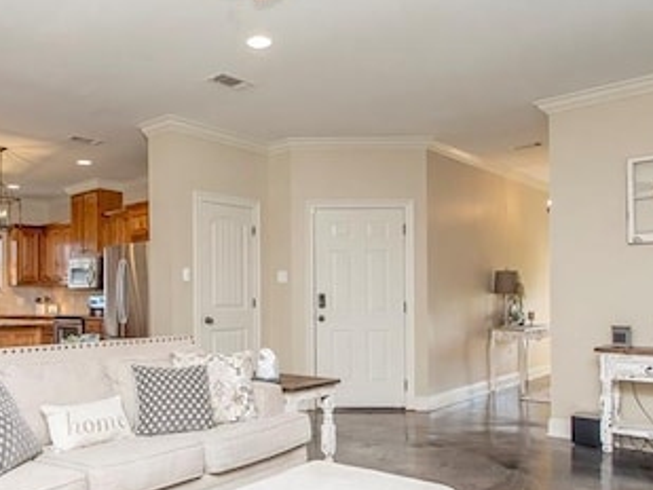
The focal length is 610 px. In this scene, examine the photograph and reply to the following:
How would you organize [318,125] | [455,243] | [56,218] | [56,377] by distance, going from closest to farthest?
[56,377], [318,125], [455,243], [56,218]

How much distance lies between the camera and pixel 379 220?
250 inches

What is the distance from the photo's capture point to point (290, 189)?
6255 mm

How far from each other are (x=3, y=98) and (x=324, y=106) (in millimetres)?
2541

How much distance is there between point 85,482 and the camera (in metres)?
2.30

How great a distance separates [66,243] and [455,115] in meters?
5.67

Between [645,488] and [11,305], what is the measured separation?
8180mm

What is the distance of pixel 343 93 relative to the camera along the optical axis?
192 inches

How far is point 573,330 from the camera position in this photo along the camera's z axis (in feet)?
16.7

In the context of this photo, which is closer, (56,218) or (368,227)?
(368,227)

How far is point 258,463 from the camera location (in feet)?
10.5

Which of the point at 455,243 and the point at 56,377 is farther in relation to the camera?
the point at 455,243

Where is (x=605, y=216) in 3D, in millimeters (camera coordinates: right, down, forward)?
(2072, -194, 5044)

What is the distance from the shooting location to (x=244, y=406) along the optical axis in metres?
3.42

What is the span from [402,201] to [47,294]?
583 centimetres

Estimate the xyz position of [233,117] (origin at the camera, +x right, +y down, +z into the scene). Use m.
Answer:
(-0.82, -1.09, 5.29)

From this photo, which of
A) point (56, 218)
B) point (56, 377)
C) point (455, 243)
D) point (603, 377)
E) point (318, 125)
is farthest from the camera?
point (56, 218)

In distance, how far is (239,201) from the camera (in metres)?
5.84

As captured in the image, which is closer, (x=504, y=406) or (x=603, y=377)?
(x=603, y=377)

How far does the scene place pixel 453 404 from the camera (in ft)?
21.5

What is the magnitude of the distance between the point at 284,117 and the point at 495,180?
3462 millimetres

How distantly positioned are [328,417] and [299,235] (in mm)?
2584

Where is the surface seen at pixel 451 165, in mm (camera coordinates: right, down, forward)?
(1284, -826, 6913)
